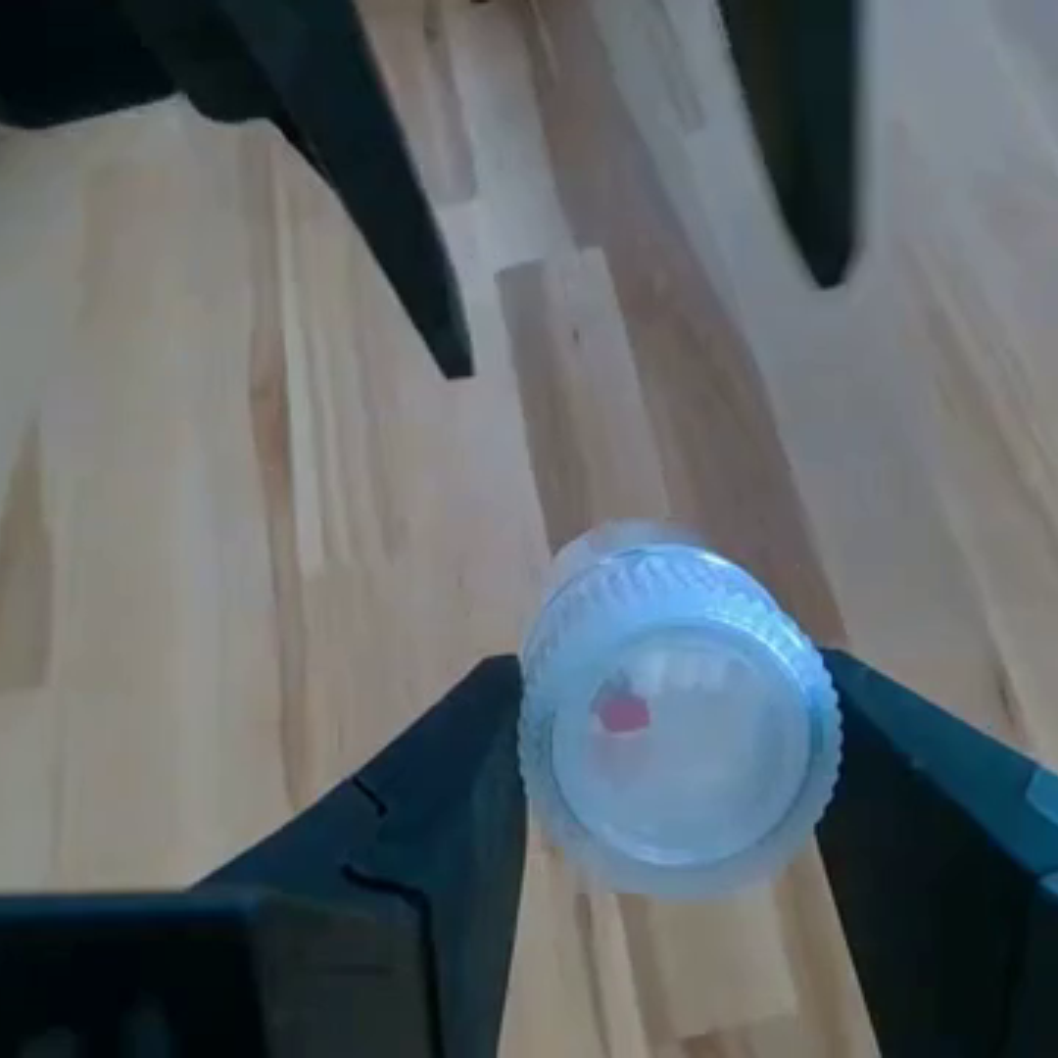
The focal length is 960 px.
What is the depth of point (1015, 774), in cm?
7.5
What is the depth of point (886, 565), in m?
0.310
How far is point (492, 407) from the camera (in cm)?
35.3
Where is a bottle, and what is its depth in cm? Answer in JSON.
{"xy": [671, 745], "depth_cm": 9.0}
